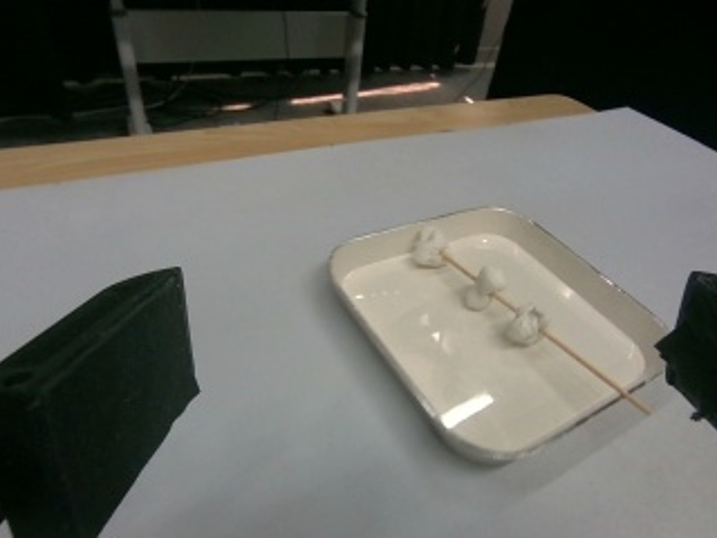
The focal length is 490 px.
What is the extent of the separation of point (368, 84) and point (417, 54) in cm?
31.1

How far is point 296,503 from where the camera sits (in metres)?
0.186

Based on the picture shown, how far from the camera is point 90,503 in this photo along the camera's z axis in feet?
0.216

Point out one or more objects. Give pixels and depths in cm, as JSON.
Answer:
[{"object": "skewer", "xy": [525, 326], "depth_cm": 25.2}, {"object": "tray", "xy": [491, 449], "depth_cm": 20.8}]

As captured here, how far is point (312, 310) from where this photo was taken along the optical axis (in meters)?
0.265

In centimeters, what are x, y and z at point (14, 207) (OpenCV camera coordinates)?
(-21.0, -3.8, 30.7)

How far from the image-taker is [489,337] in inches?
10.19

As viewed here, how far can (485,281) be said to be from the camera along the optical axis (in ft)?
0.899

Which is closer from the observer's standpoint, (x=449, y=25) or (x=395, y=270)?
(x=395, y=270)

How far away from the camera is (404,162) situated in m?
0.403

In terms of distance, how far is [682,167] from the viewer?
0.456 metres

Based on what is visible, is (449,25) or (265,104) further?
(449,25)

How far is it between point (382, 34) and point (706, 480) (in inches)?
88.58

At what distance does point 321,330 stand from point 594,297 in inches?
6.42

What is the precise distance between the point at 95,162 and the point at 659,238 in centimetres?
43.9

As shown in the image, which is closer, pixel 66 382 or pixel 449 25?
pixel 66 382

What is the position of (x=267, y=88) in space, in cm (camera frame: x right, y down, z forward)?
(-37.7, -75.5, 205.4)

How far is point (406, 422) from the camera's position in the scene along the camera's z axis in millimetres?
217
